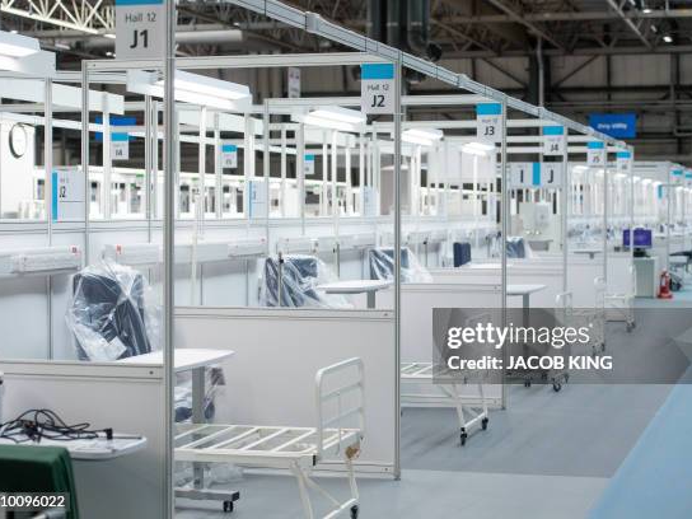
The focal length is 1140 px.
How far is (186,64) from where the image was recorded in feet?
20.2

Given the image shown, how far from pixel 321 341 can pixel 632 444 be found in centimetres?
232

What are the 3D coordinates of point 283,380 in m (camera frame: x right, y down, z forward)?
(-0.33, 0.64, 6.02)

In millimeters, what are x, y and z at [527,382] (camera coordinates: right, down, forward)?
(1507, 1021, 9448)

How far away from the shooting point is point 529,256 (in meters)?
14.0

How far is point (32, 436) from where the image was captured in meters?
3.78

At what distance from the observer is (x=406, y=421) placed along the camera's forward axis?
792 centimetres

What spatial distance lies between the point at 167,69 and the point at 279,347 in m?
2.46

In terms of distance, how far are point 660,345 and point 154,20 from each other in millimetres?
9003

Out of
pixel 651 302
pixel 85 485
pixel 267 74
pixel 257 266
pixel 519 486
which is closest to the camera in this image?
pixel 85 485

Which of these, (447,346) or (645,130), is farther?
(645,130)

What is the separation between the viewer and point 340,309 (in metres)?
6.03

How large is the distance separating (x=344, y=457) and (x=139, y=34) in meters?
2.50

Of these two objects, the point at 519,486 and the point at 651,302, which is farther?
the point at 651,302

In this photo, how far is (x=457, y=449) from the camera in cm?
695

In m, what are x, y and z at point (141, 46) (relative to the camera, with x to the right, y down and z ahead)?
(-0.70, -0.73, 3.94)

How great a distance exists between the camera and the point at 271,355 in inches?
238

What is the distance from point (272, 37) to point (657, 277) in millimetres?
10049

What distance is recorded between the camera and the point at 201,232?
818 cm

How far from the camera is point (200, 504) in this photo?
562 centimetres

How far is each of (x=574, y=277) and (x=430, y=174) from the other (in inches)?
138

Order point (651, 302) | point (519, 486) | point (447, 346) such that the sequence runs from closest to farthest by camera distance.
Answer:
point (519, 486) → point (447, 346) → point (651, 302)

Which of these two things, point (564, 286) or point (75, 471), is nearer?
point (75, 471)
